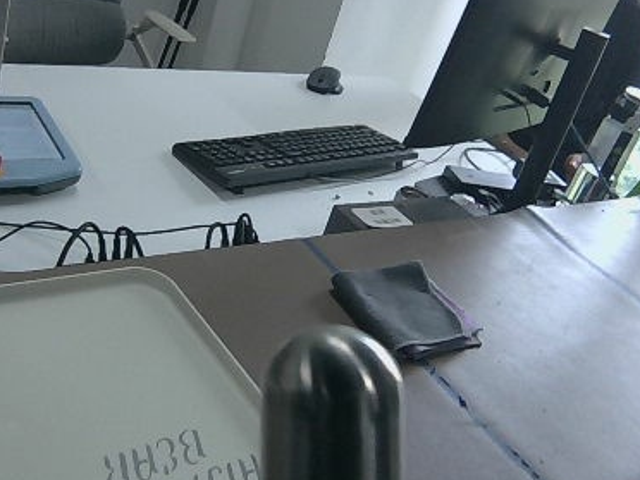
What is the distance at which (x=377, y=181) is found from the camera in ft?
3.836

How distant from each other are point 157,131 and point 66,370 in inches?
22.71

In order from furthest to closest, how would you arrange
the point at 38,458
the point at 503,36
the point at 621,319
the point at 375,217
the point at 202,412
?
1. the point at 503,36
2. the point at 375,217
3. the point at 621,319
4. the point at 202,412
5. the point at 38,458

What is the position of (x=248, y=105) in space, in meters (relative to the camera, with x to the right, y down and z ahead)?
(-0.113, -0.212, 1.253)

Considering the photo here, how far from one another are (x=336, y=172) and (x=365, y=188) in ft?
0.160

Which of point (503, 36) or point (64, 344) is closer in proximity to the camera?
point (64, 344)

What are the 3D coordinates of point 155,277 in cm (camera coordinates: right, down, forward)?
(-14.4, 3.3, 69.7)

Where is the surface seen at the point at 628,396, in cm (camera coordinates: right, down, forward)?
(27.6, 14.0, 74.3)

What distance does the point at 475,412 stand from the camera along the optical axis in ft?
2.202

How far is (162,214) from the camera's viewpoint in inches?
37.24

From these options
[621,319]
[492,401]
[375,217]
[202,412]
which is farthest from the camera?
[375,217]

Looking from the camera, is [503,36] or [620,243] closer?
[620,243]

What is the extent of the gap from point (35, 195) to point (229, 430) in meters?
0.459

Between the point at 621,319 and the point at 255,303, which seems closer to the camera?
the point at 255,303

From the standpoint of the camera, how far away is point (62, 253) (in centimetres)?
79.5

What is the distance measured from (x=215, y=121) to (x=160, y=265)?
0.505 m

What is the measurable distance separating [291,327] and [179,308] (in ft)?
0.321

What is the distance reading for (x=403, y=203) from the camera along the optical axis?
1019 millimetres

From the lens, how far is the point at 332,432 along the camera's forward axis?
0.362 feet

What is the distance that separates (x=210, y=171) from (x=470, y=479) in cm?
56.8

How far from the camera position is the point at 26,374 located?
572mm

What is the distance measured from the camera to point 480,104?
3.886 feet

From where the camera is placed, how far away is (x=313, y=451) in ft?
0.362
